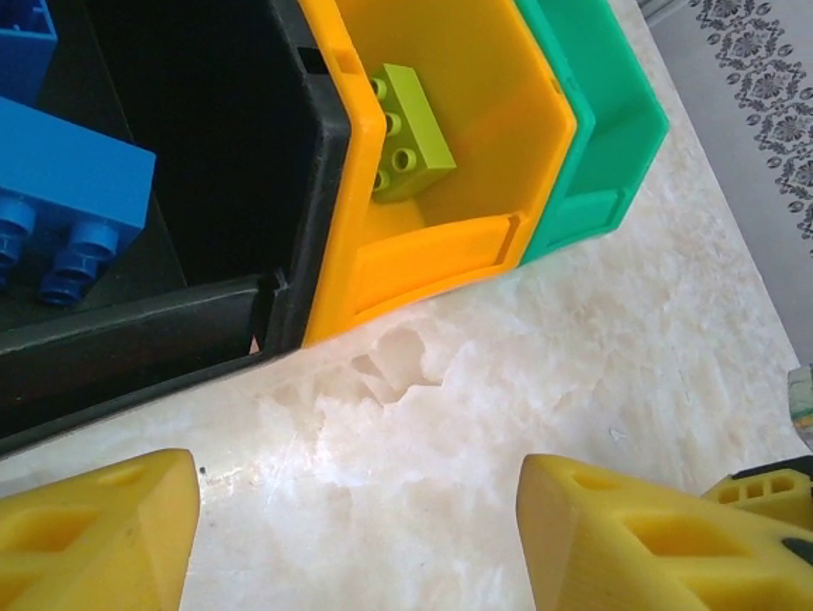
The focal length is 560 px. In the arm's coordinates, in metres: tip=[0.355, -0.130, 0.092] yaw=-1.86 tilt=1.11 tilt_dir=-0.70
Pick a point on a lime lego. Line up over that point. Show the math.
Lime lego: at (408, 133)
Spot straight below the gripper: (173, 516)
Offset right in the image ≈ 0.056 m
Offset up in the image ≈ 0.141 m
Image right, in the arm's axes = (cos(yaw), sin(yaw)) = (cos(-1.86), sin(-1.86)) = (-0.285, -0.958)
Image up, in the arm's axes = (-sin(yaw), cos(yaw)) = (0.958, -0.285)
Move = offset right × image right + offset up × image up = 0.056 × (-0.285, -0.958) + 0.141 × (0.958, -0.285) = (0.119, -0.094) m
Goal = tip + move = (0.355, -0.130) + (0.119, -0.094) = (0.474, -0.224) m
Distance to move = √(0.119² + (-0.094)²) = 0.152 m
Already lined up (within 0.02 m)? 0.152 ≥ 0.02, so no
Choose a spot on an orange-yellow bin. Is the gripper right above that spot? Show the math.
Orange-yellow bin: at (476, 62)
Spot straight below the gripper: (173, 516)
Offset right in the image ≈ 0.070 m
Offset up in the image ≈ 0.168 m
Image right, in the arm's axes = (cos(yaw), sin(yaw)) = (cos(-1.86), sin(-1.86)) = (-0.285, -0.958)
Image up, in the arm's axes = (-sin(yaw), cos(yaw)) = (0.958, -0.285)
Move = offset right × image right + offset up × image up = 0.070 × (-0.285, -0.958) + 0.168 × (0.958, -0.285) = (0.141, -0.115) m
Goal = tip + move = (0.355, -0.130) + (0.141, -0.115) = (0.496, -0.245) m
Distance to move = √(0.141² + (-0.115)²) = 0.182 m
Lined up (within 0.02 m)? 0.182 ≥ 0.02, so no
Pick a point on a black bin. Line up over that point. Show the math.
Black bin: at (217, 90)
Spot straight below the gripper: (173, 516)
Offset right in the image ≈ -0.027 m, after correcting for the viewing angle (in raw pixels, the point is right of the landing spot)
Offset up in the image ≈ 0.094 m
Image right, in the arm's axes = (cos(yaw), sin(yaw)) = (cos(-1.86), sin(-1.86)) = (-0.285, -0.958)
Image up, in the arm's axes = (-sin(yaw), cos(yaw)) = (0.958, -0.285)
Move = offset right × image right + offset up × image up = -0.027 × (-0.285, -0.958) + 0.094 × (0.958, -0.285) = (0.098, -0.001) m
Goal = tip + move = (0.355, -0.130) + (0.098, -0.001) = (0.453, -0.131) m
Distance to move = √(0.098² + (-0.001)²) = 0.098 m
Already lined up (within 0.02 m)? 0.098 ≥ 0.02, so no
